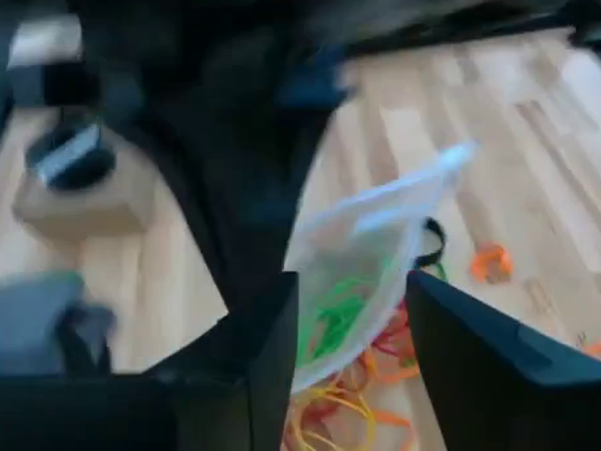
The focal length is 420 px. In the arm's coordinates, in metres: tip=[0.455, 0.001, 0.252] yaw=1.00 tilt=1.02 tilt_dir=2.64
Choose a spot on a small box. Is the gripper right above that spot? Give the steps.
Small box: at (108, 209)
Spot straight below the gripper: below the picture
Offset right in the picture ~ -0.223 m
Offset up in the picture ~ 0.192 m
Picture right, in the arm's axes = (cos(yaw), sin(yaw)) = (cos(1.00), sin(1.00)) = (0.540, 0.841)
Picture up, in the arm's axes = (-sin(yaw), cos(yaw)) = (-0.841, 0.540)
Move = offset right * picture right + offset up * picture up = -0.223 * (0.540, 0.841) + 0.192 * (-0.841, 0.540) = (-0.282, -0.084) m
New position = tip + move = (0.455, 0.001) + (-0.282, -0.084) = (0.173, -0.083) m
Distance to move = sqrt((-0.282)**2 + (-0.084)**2) = 0.294 m
Lined up (within 0.02 m)? 0.294 >= 0.02, so no
